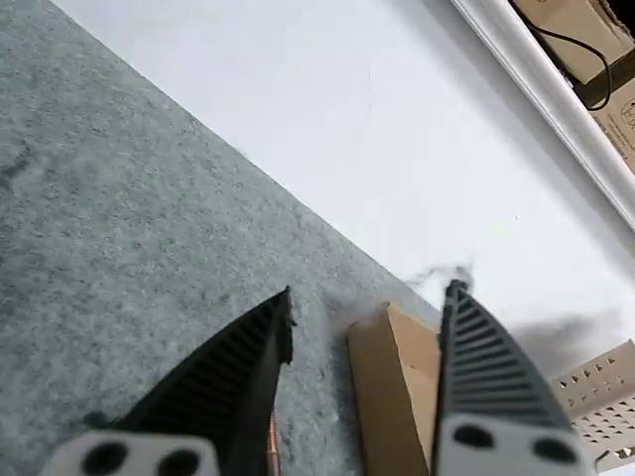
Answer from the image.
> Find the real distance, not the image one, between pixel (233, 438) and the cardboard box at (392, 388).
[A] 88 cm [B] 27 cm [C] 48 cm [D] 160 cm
B
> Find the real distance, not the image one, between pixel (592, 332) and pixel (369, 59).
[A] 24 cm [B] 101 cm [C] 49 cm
C
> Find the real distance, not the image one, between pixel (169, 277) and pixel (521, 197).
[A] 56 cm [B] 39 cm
B
